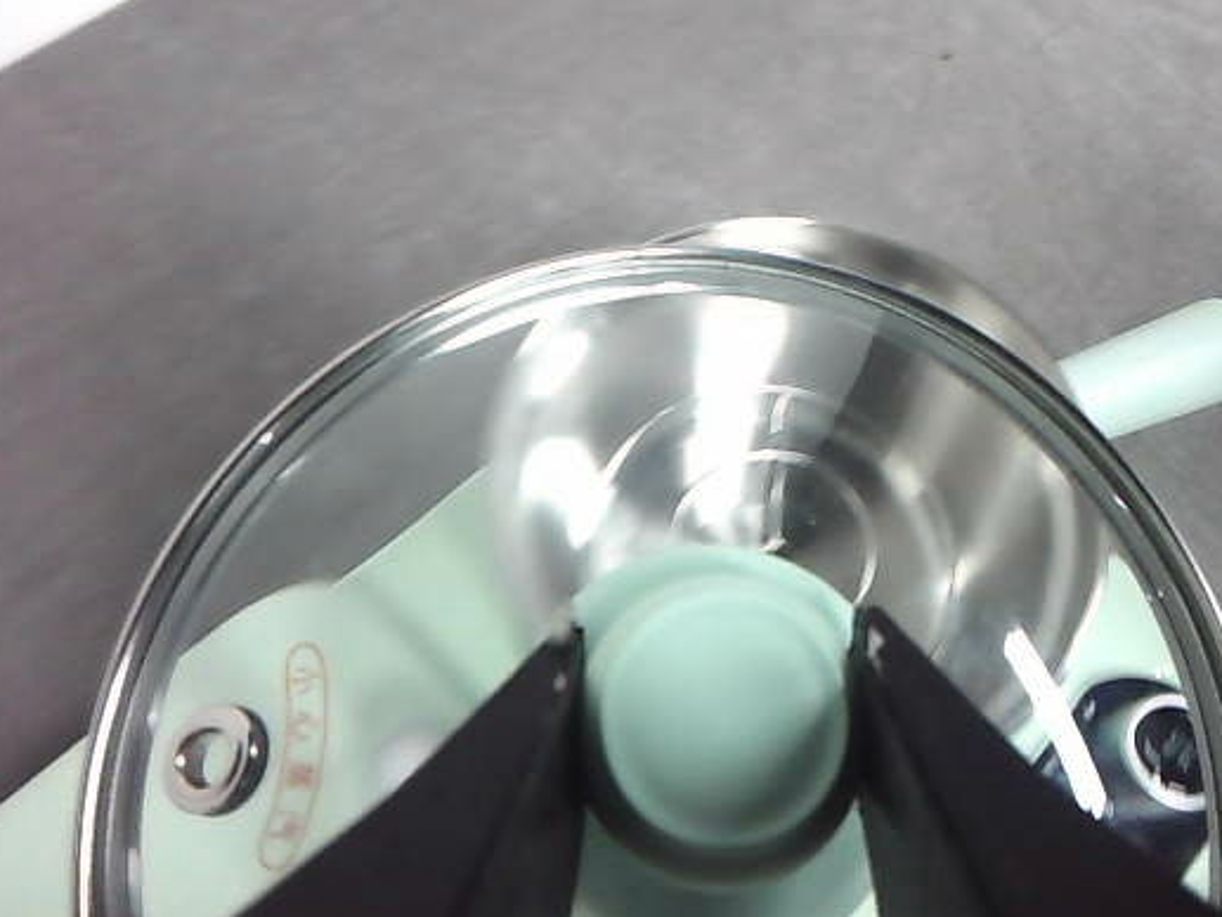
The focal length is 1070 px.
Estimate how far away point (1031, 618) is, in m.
0.171
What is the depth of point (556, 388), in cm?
18.0
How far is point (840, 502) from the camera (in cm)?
18.1
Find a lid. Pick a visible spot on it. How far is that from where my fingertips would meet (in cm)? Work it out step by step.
Where the fingertips would meet: pixel (728, 653), depth ≈ 12.3 cm
Lid: pixel (689, 452), depth ≈ 18.3 cm
Ahead = object depth - fingertip depth = 18.3 - 12.3 = 6.0 cm
Right of the fingertips ≈ -0.6 cm
Down from the fingertips ≈ -2.0 cm
Distance = √(ahead² + right² + down²) = √(6.0² + (-0.6)² + (-2.0)²) = 6.4 cm
